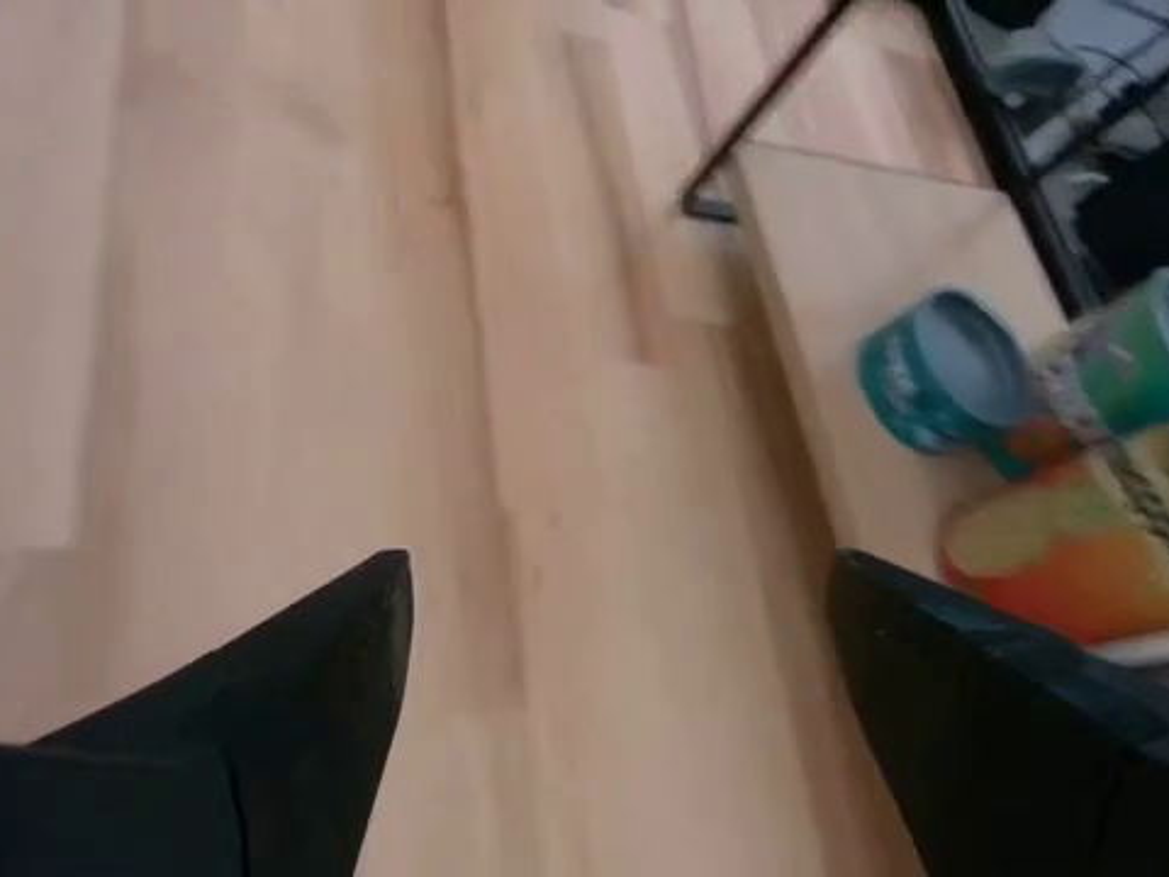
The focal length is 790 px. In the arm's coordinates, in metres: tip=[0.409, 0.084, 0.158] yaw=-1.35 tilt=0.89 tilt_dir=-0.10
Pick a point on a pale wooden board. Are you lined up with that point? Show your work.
Pale wooden board: at (3, 388)
Going straight down, the gripper lands at: (393, 728)
Offset right in the picture ≈ -0.136 m
Offset up in the picture ≈ 0.094 m
Picture right, in the arm's axes = (cos(yaw), sin(yaw)) = (cos(-1.35), sin(-1.35)) = (0.219, -0.976)
Picture up, in the arm's axes = (-sin(yaw), cos(yaw)) = (0.976, 0.219)
Move = offset right · picture right + offset up · picture up = -0.136 · (0.219, -0.976) + 0.094 · (0.976, 0.219) = (0.062, 0.153) m
Target = tip + move = (0.409, 0.084) + (0.062, 0.153) = (0.471, 0.237) m
Length of the move = √(0.062² + 0.153²) = 0.165 m
Lined up (within 0.02 m)? 0.165 ≥ 0.02, so no
